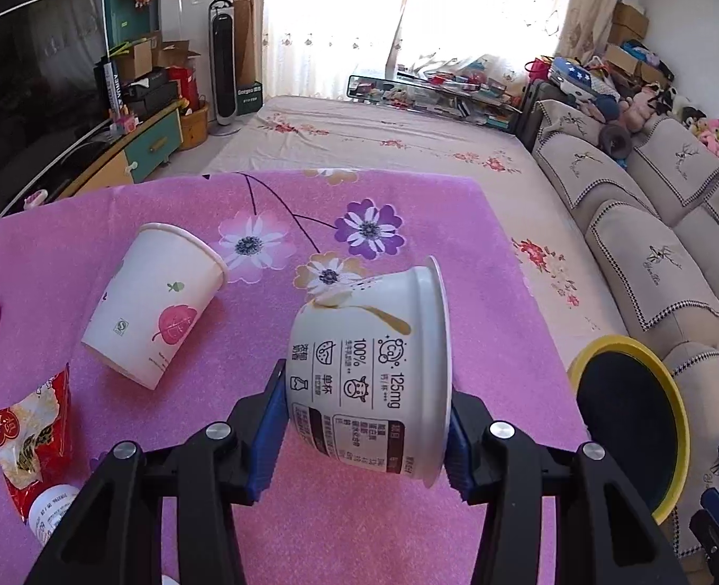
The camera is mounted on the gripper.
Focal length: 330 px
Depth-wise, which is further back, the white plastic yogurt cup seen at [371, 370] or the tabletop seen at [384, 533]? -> tabletop
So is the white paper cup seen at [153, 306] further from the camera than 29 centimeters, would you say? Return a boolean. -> false
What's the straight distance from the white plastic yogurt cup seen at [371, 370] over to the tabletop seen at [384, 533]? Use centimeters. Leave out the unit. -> 11.1
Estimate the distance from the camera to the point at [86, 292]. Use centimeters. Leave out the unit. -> 19.2
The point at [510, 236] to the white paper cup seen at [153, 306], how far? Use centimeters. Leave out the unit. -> 125.4
